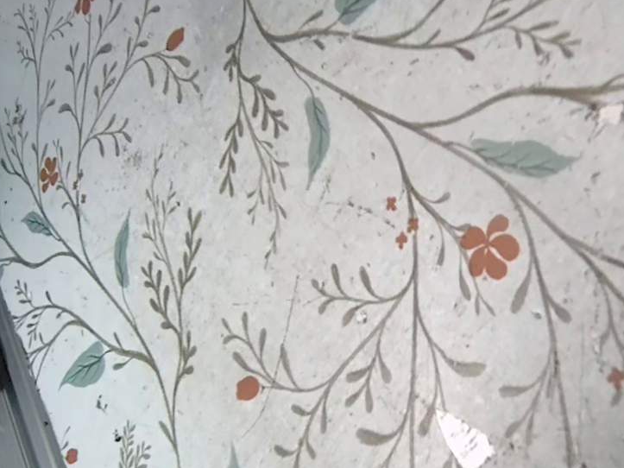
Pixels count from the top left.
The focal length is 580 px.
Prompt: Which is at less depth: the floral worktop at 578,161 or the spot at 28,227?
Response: It's the floral worktop at 578,161.

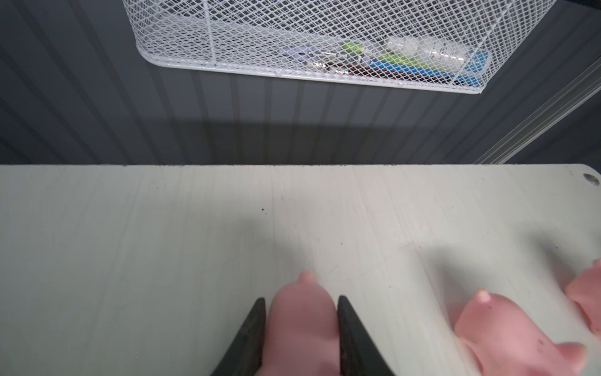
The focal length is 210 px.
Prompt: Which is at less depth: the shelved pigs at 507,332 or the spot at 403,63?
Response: It's the shelved pigs at 507,332.

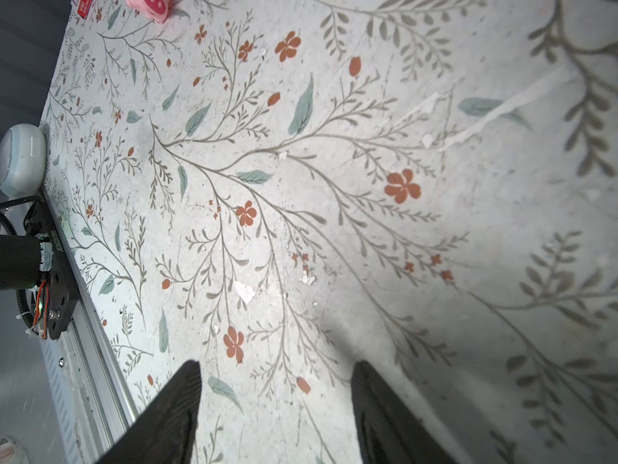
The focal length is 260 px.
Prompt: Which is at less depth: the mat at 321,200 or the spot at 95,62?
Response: It's the mat at 321,200.

